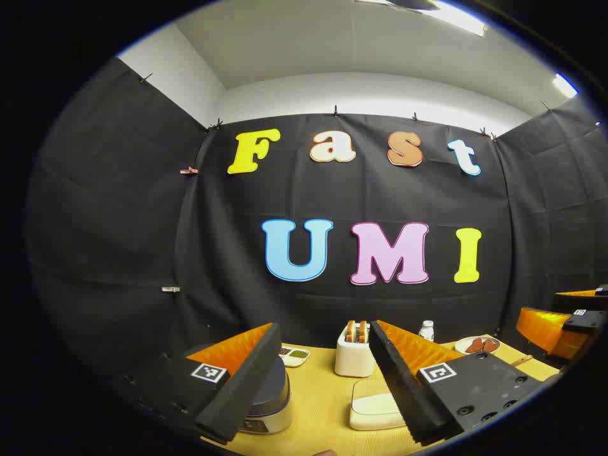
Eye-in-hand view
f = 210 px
From the lens, the spot at (240,261) is about 94.8 cm away.
Looking at the spot at (392,95) and the spot at (391,263), what sits nearer the lens is the spot at (391,263).
From the viewpoint of this photo, the spot at (291,286) is 88.1 cm away.
The Euclidean distance from the spot at (391,263) to the spot at (240,261) measures 70.1 cm.
